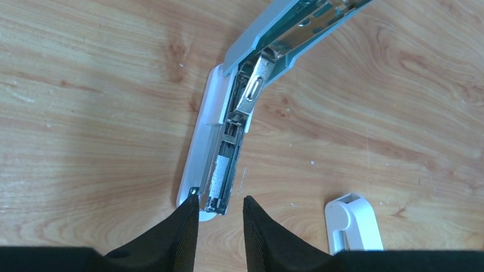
I want to know how far the stapler at 294,23 is from the camera.
A) 5.5 in
B) 3.9 in
A
lateral delta fingertips to the stapler at 294,23
A) 1.4 in left
B) 1.4 in right
B
